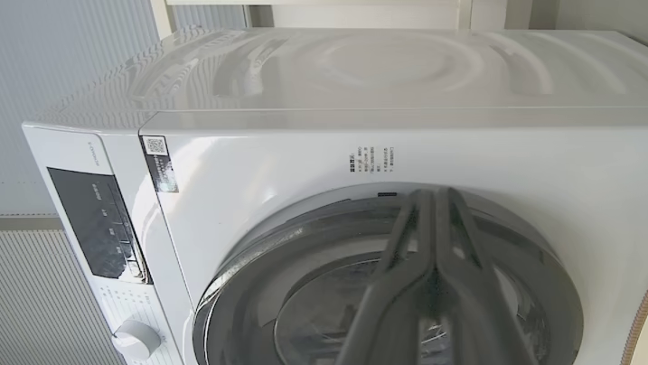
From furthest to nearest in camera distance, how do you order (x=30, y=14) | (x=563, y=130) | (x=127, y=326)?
(x=30, y=14)
(x=127, y=326)
(x=563, y=130)

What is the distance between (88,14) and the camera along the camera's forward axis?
120.6 cm

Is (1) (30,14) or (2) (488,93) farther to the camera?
(1) (30,14)

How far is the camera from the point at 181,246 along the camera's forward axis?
0.528m

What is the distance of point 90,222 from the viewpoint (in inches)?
20.70

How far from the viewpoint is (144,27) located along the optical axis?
120.6 centimetres

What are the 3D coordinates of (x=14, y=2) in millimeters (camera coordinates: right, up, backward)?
(-768, 456, -1216)

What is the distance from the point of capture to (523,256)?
42.3 centimetres

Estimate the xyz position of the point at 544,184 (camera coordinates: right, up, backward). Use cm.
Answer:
(22.9, -0.5, -43.3)

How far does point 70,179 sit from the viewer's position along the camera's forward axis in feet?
1.617

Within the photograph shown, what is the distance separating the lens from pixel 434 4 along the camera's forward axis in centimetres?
105.3

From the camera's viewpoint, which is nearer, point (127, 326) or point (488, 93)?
point (488, 93)

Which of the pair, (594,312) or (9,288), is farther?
(9,288)

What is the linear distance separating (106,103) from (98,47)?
872 millimetres

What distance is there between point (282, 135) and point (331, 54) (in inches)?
7.05

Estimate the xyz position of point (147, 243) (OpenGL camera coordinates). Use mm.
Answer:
(-182, -62, -526)

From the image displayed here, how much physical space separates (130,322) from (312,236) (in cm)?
28.6

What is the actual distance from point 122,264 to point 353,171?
0.284 meters

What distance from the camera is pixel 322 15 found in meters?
1.107

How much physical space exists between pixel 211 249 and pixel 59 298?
5.291 feet

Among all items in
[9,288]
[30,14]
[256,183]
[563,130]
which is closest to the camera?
[563,130]

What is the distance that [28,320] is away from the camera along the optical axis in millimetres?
1954

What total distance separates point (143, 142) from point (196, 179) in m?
0.058
